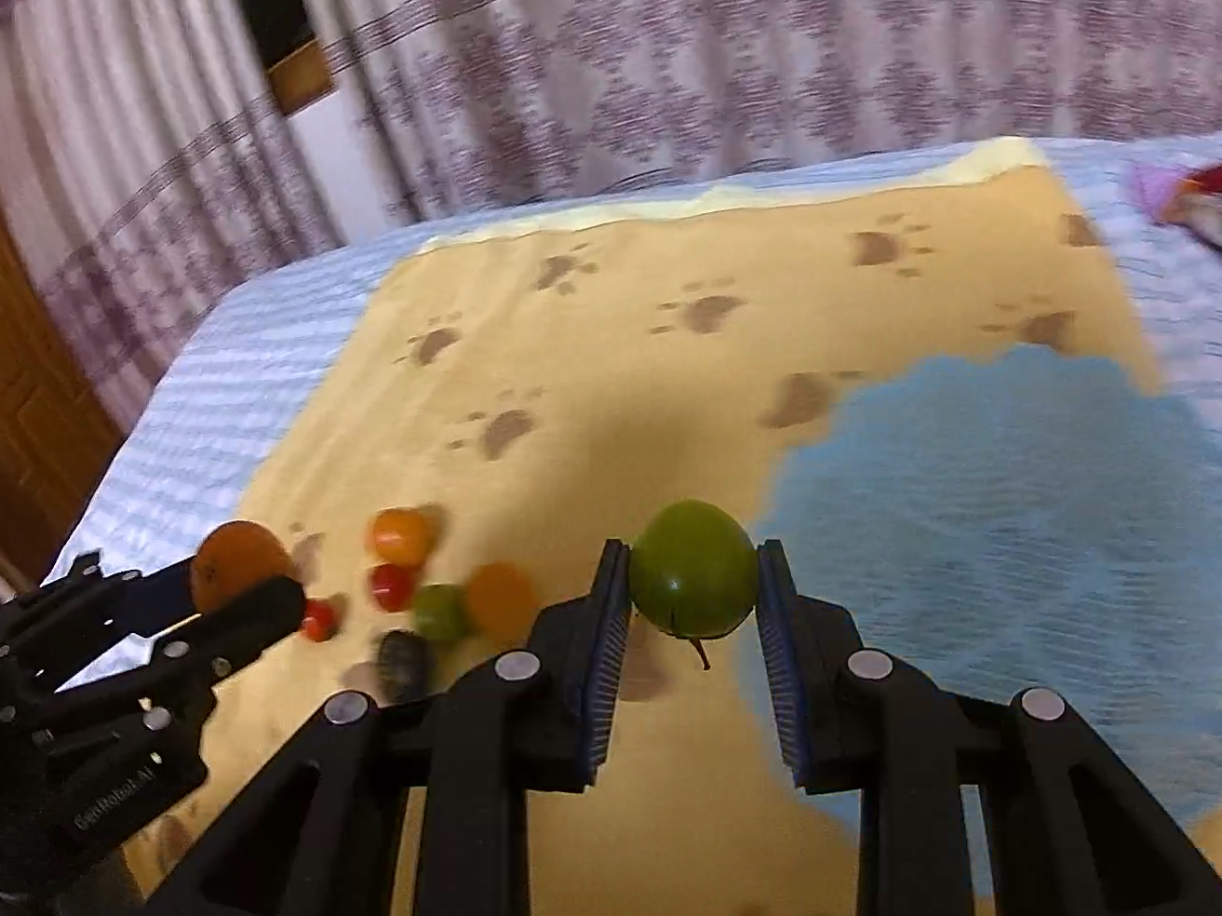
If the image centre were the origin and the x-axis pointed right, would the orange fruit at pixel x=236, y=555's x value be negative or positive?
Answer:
Negative.
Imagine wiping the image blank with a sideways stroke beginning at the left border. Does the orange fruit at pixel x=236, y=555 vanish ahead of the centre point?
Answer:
Yes.
